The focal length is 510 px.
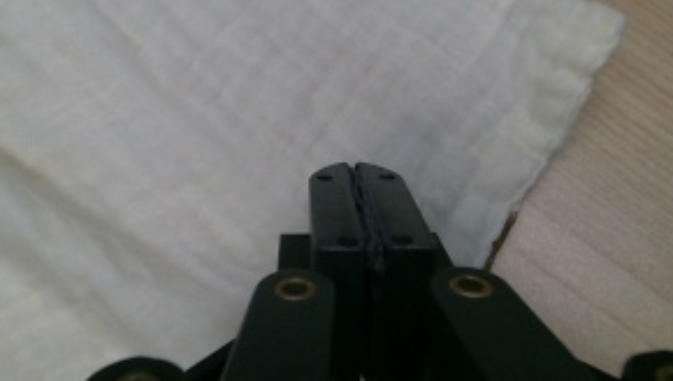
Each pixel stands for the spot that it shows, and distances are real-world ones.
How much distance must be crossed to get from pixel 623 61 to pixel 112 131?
0.131 m

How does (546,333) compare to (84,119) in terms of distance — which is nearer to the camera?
(546,333)

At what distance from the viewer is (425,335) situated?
0.077 meters

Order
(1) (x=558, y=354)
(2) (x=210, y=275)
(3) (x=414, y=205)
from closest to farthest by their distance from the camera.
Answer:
(1) (x=558, y=354) < (3) (x=414, y=205) < (2) (x=210, y=275)

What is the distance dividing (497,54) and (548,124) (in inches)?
0.86

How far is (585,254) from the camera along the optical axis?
0.383 feet

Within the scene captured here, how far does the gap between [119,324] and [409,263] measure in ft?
0.224

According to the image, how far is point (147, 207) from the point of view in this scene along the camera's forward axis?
0.115 metres

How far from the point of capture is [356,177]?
0.098 m

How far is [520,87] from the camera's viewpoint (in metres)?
0.127

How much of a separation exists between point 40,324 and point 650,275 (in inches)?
5.30

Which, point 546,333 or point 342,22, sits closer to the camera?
point 546,333

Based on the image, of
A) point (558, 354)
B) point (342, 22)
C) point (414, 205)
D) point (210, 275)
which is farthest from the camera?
point (342, 22)

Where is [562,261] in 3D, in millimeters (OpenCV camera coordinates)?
(50, 16, 116)

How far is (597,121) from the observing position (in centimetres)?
12.7

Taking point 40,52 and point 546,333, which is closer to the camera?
point 546,333

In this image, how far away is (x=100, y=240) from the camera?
0.112 metres

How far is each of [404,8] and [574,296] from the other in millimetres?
82

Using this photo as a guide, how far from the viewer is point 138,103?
123mm

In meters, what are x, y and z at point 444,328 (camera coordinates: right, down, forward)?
(0.014, 0.018, 0.068)

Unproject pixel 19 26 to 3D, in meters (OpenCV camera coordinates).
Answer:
(-0.085, -0.044, 0.127)

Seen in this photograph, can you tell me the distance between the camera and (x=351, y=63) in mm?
128
